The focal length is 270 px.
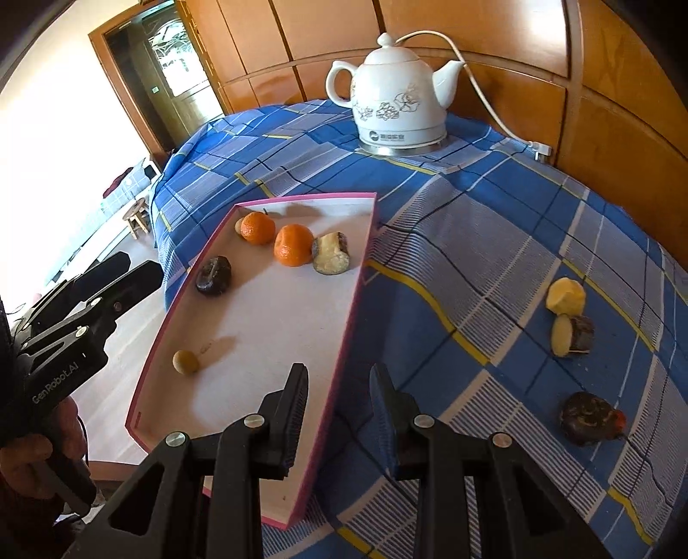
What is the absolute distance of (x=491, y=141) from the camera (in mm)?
344

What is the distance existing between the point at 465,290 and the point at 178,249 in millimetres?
351

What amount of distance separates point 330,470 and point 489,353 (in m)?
0.144

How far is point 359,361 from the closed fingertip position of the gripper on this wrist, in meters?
0.060

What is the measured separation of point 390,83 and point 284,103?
72.7cm

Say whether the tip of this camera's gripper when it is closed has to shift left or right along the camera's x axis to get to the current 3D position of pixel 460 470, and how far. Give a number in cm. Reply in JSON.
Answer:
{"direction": "right", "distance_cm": 3.1}

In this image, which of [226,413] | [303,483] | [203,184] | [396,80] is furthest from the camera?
[203,184]

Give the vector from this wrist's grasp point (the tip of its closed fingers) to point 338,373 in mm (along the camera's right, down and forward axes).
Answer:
(-1, 12, 39)

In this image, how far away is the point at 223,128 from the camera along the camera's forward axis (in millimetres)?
688

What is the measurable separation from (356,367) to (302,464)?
3.18 inches

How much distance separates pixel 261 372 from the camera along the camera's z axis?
0.677 feet

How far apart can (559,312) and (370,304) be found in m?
0.166

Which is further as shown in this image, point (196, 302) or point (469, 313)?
point (196, 302)

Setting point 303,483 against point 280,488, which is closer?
point 303,483

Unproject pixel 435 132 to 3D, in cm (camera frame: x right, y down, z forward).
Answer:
(14.7, -25.3, 32.1)

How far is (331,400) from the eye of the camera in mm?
160

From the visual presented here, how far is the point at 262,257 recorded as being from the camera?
0.921 ft

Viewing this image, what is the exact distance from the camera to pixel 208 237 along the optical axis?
0.329 metres

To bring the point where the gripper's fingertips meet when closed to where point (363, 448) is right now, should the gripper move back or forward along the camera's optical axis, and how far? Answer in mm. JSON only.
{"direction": "forward", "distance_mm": 19}

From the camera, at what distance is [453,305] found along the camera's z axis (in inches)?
7.96

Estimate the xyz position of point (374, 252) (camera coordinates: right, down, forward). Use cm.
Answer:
(3.5, -4.6, 25.2)

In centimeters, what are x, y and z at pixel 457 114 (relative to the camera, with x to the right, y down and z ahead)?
(23.6, -36.9, 38.9)

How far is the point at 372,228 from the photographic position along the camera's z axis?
235 mm

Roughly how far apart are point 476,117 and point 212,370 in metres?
0.580

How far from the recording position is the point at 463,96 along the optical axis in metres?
0.345

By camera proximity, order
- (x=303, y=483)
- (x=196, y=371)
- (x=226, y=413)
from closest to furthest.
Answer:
(x=303, y=483), (x=226, y=413), (x=196, y=371)

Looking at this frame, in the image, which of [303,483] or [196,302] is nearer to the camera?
[303,483]
